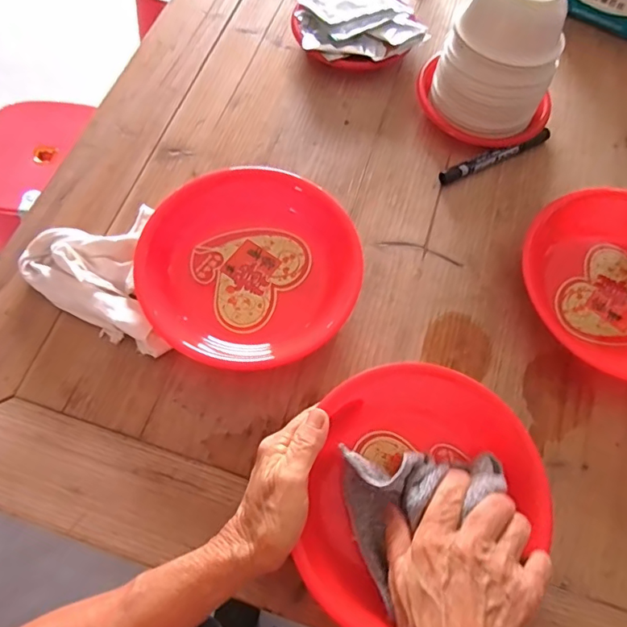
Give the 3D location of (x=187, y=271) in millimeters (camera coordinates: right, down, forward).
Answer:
(-113, -37, 452)

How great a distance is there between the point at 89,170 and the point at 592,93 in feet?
1.857

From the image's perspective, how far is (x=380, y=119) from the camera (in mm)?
558

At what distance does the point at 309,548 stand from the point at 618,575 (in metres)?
0.237

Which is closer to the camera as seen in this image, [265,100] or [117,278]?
[117,278]

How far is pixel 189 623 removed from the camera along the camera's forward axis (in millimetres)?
316

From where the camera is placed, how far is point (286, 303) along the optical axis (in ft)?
1.479

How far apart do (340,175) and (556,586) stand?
0.406 m

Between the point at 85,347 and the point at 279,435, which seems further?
the point at 85,347

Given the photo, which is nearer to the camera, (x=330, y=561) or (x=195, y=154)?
(x=330, y=561)

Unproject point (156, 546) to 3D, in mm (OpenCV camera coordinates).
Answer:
(-120, 179, 387)

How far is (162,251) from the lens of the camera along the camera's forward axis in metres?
0.445

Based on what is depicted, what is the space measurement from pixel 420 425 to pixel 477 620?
139 millimetres

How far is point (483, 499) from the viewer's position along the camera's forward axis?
13.77 inches

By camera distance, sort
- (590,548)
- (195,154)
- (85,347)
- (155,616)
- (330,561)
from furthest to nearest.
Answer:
(195,154) > (85,347) > (590,548) > (330,561) > (155,616)

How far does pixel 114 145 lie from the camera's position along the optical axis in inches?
20.64

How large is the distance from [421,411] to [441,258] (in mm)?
163

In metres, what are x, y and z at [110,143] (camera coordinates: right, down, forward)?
(-0.211, -0.177, 0.525)

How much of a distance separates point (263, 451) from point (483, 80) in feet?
1.346

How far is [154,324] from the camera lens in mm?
421

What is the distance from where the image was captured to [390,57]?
555mm

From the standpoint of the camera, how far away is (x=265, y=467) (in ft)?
1.123

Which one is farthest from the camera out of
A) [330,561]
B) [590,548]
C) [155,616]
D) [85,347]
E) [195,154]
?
[195,154]
